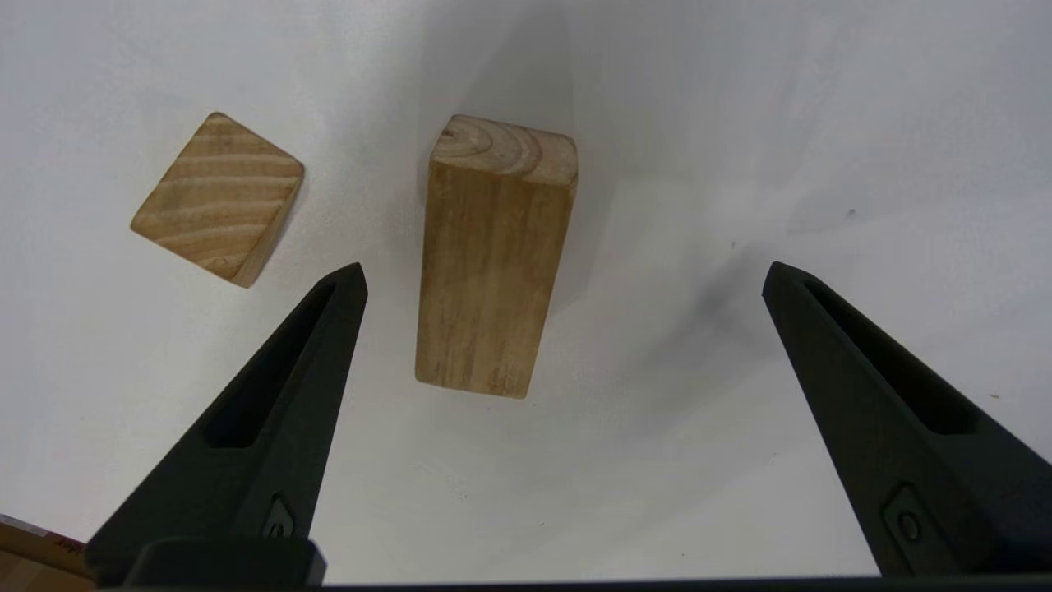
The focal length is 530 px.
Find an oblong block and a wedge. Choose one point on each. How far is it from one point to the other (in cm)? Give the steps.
Oblong block: pixel (493, 262), depth ≈ 11.3 cm
Wedge: pixel (218, 198), depth ≈ 12.8 cm
Difference across the image ≈ 7.0 cm
Depth difference = 12.8 - 11.3 = 1.5 cm
Distance = √(difference across the image² + depth difference²) = √(7.0² + 1.5²) = 7.2 cm
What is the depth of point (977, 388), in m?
0.164
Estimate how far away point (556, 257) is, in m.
0.112
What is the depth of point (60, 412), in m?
0.202
